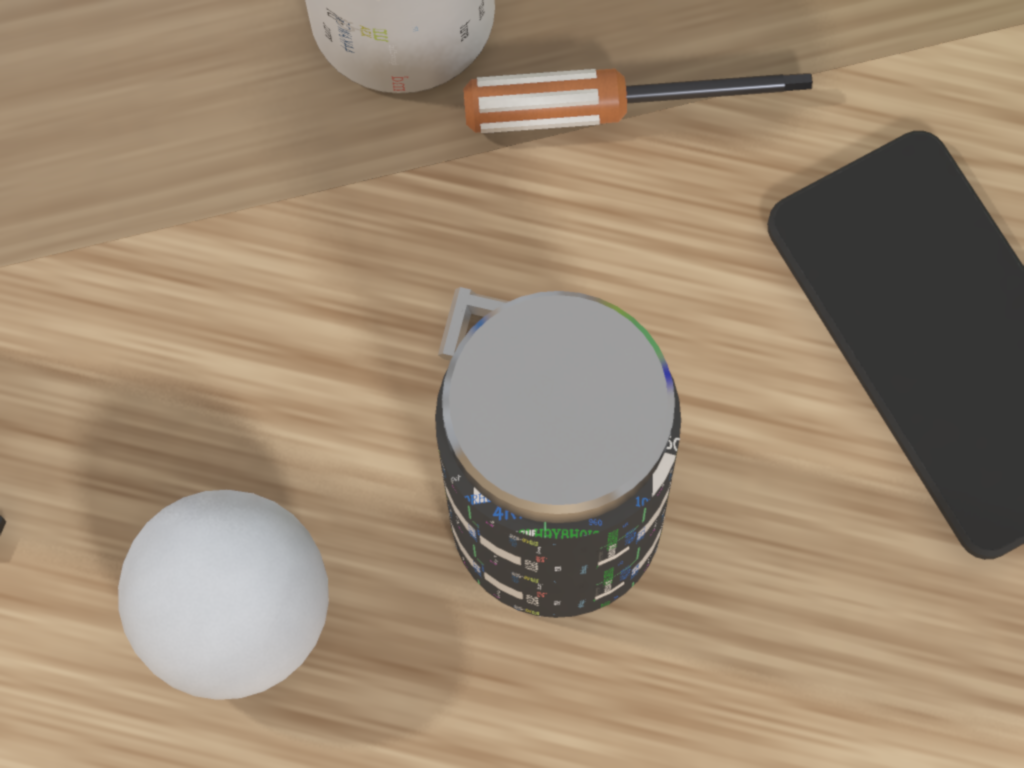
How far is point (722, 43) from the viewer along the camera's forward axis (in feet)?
2.847

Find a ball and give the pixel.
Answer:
(223,594)

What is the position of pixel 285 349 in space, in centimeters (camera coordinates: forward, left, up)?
(83.8, 7.8, 1.2)

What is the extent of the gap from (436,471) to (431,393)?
0.090 feet

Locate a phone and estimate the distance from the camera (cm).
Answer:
(923, 322), 82.8 cm

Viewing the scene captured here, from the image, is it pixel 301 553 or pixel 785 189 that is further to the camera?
pixel 785 189

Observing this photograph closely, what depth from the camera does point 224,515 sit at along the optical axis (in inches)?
29.88

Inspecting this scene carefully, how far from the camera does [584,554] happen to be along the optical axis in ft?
2.352

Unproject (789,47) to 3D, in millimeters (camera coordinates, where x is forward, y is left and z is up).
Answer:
(867, -99, 120)

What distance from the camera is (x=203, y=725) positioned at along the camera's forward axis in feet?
2.627

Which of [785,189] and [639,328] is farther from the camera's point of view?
[785,189]

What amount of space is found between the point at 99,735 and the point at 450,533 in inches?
5.24

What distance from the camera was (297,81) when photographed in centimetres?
86.6

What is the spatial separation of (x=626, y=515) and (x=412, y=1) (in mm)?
199

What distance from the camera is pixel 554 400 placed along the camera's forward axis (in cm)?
68.4

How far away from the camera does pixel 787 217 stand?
84.0cm

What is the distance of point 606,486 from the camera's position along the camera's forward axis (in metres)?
0.677

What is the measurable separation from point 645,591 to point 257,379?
151 millimetres

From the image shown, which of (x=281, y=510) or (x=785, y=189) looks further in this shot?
(x=785, y=189)
